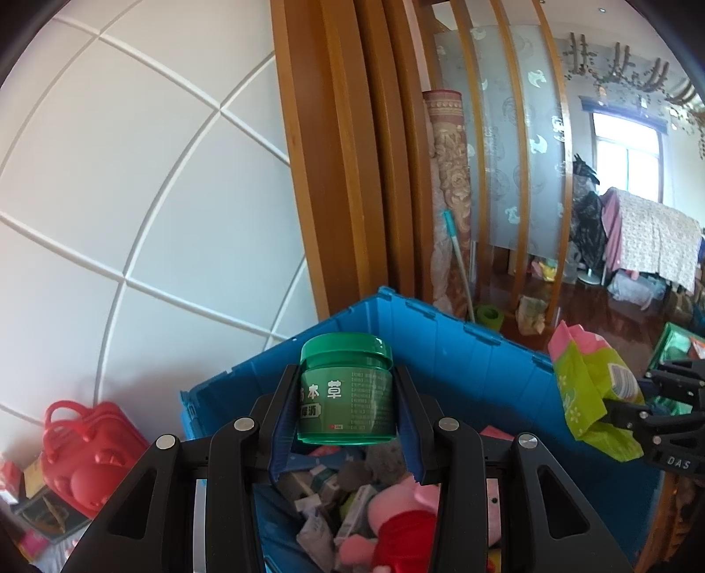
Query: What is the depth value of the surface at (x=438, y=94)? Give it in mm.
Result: That's 791 millimeters.
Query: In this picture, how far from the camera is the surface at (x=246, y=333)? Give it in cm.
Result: 68.4 centimeters.
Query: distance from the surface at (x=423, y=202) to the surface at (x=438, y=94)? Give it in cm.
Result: They're about 48.7 centimeters apart.
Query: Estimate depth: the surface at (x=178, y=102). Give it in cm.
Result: About 38.1 centimeters.
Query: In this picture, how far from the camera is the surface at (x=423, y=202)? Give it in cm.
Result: It's about 84.4 centimeters away.
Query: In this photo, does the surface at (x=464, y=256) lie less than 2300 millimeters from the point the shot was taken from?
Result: yes
